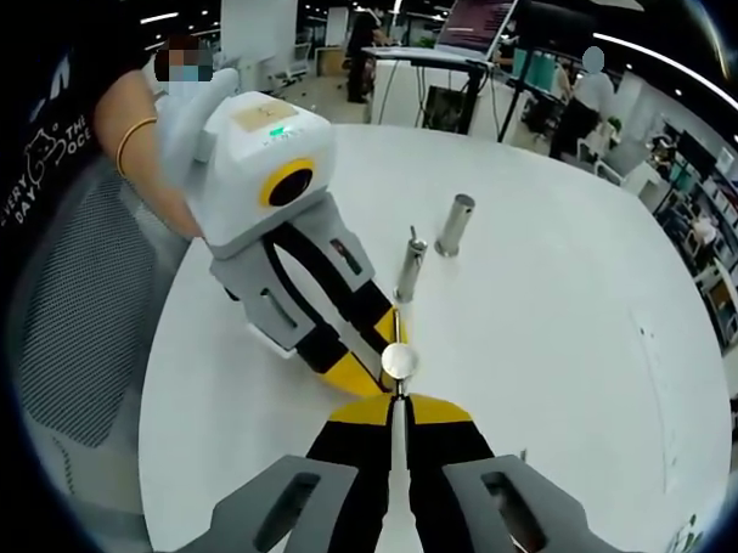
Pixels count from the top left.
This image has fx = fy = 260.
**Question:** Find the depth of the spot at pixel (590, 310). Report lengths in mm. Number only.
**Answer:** 218

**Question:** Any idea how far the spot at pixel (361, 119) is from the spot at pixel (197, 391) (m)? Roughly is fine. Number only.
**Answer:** 2.84

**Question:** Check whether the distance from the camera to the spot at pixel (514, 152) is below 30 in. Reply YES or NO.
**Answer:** YES

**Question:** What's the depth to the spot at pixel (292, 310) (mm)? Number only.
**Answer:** 131

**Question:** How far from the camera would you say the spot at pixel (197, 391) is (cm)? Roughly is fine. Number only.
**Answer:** 16

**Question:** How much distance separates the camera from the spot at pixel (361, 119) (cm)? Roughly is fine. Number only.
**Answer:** 238

